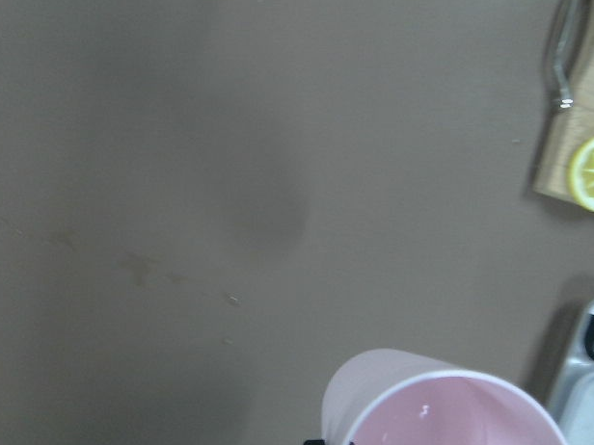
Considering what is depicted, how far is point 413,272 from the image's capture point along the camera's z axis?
1.090ft

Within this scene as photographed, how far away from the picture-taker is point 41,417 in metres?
0.305

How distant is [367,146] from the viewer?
1.058ft

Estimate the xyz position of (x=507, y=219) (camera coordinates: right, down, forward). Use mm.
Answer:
(159, -3, 339)

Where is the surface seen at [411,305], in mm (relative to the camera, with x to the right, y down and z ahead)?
(85, 62, 334)

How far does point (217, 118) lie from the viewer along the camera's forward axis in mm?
308

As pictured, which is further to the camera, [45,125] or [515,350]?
[515,350]

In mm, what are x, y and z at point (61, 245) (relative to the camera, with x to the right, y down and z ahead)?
(-158, 15, 301)

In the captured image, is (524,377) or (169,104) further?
(524,377)

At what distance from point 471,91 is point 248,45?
164 millimetres

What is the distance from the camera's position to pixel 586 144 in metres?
0.318

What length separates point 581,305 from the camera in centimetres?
35.0

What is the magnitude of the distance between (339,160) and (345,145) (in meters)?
0.011

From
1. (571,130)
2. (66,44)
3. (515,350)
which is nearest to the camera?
(66,44)

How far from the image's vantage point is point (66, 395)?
1.005 ft

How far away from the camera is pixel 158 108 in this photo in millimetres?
303

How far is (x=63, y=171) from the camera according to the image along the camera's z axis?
298 millimetres

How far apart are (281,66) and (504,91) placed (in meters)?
0.167

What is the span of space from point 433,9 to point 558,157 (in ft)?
0.460

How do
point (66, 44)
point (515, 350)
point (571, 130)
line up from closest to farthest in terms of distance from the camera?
point (66, 44) < point (571, 130) < point (515, 350)

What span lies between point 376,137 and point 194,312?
0.589 feet

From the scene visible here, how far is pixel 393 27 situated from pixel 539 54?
0.373 feet

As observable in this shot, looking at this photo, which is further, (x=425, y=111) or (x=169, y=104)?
(x=425, y=111)
